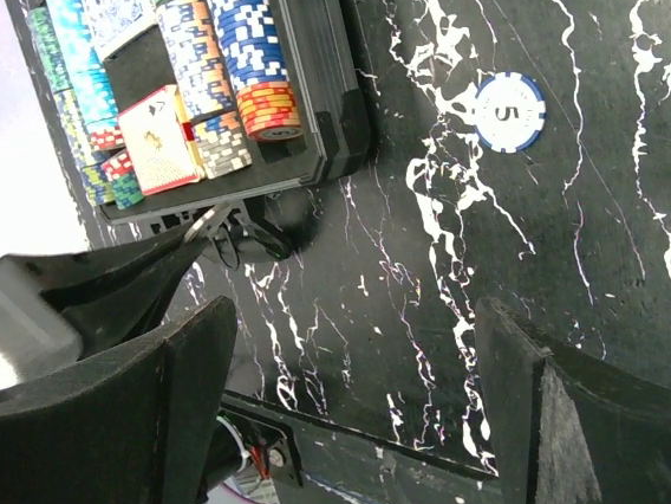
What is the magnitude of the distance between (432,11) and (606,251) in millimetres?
154

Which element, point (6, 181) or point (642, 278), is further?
point (6, 181)

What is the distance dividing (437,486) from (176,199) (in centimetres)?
29.7

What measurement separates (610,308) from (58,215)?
2.347 feet

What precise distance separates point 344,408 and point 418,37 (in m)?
0.295

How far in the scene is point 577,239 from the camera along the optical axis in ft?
0.818

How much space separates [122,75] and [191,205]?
0.384 ft

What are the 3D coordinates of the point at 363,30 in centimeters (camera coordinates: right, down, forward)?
(1.7, -13.1, 30.2)

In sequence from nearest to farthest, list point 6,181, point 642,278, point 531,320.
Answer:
point 642,278 < point 531,320 < point 6,181

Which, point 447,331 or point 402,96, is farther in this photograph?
point 447,331

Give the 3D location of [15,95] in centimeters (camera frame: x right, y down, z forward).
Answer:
(-41.4, -20.4, 69.7)

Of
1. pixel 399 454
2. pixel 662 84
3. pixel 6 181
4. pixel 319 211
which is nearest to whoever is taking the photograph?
pixel 662 84

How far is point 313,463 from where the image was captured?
496 mm

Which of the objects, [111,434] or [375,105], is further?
[375,105]

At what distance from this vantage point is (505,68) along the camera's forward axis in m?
0.249

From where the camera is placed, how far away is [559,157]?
0.244 m

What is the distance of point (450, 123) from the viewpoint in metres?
0.280

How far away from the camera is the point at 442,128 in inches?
11.19

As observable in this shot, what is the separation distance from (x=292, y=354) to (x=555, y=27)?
332 mm

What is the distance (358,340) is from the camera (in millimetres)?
390

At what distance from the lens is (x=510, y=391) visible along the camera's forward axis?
0.342 feet

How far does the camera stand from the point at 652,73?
20.5cm

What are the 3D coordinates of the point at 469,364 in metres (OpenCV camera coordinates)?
(0.086, 0.072, 0.322)
